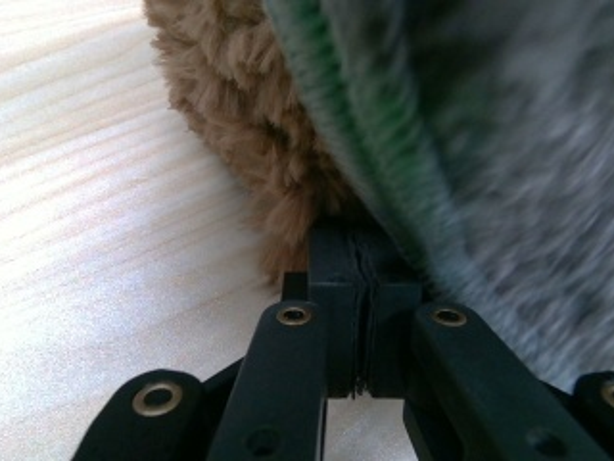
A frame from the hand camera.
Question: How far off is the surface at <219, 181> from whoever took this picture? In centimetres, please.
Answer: about 13.1 cm

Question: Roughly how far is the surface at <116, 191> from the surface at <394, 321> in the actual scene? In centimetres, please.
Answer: about 9.1 cm

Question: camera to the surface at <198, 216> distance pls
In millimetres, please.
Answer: about 123 mm

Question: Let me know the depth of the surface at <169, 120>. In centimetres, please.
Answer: about 14.2 cm

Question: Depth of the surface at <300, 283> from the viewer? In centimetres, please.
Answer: about 8.6 cm

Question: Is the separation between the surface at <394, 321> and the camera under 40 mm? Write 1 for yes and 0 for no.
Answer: 0

